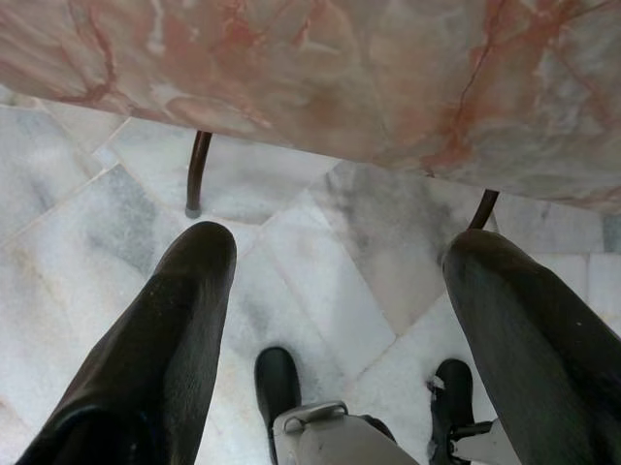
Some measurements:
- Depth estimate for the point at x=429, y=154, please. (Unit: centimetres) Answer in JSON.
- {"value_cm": 45.2}
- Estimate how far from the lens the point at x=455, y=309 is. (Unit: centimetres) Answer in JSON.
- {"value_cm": 10.2}
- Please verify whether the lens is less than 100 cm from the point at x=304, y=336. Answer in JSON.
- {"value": true}
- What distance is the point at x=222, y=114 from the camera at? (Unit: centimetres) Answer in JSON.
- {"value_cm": 42.6}
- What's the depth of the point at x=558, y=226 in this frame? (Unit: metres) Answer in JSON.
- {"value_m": 0.797}
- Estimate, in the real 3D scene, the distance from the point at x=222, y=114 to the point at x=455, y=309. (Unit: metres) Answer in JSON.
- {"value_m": 0.383}
